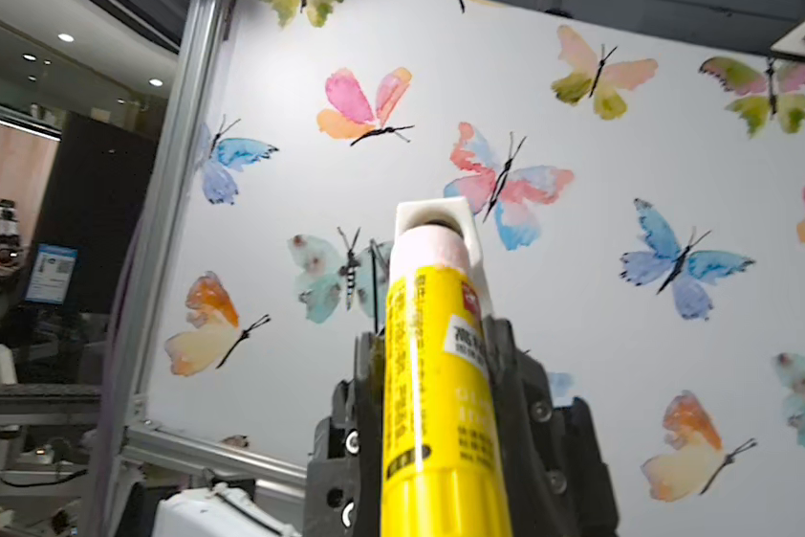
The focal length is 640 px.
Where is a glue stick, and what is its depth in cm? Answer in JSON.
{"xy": [446, 533], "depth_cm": 11.2}
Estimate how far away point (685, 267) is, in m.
0.722
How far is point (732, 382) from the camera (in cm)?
70.4
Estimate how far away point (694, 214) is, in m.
0.726
